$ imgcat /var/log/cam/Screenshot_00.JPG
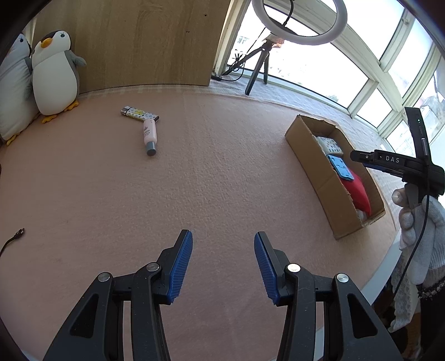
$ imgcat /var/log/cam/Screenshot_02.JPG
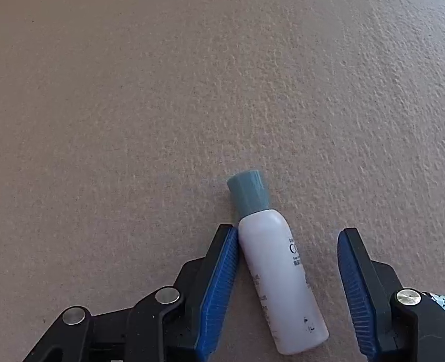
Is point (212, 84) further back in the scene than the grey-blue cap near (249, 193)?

Yes.

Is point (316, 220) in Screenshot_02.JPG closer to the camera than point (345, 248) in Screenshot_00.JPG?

Yes.

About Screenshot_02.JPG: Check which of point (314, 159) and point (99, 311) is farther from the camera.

Point (314, 159).

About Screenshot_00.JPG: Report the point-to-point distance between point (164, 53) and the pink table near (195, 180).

0.339 m.

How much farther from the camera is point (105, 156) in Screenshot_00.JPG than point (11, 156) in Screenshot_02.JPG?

0.075 m.

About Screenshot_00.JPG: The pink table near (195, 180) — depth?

0.233 m.

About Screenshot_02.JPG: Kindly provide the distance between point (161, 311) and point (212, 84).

0.111 m.

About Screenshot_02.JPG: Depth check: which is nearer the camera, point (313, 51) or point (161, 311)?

Point (161, 311).

